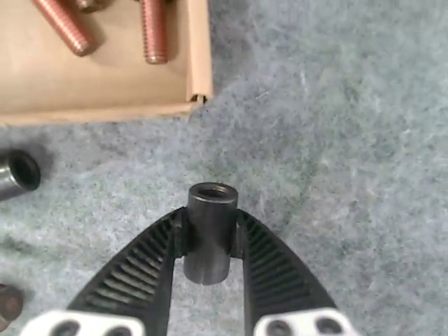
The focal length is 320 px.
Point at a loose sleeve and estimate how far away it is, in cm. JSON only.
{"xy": [17, 176], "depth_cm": 12.9}
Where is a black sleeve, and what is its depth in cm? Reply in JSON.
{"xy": [211, 227], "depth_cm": 11.3}
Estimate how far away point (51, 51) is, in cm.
13.0
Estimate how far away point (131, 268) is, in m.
0.093
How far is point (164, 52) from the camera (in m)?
0.123
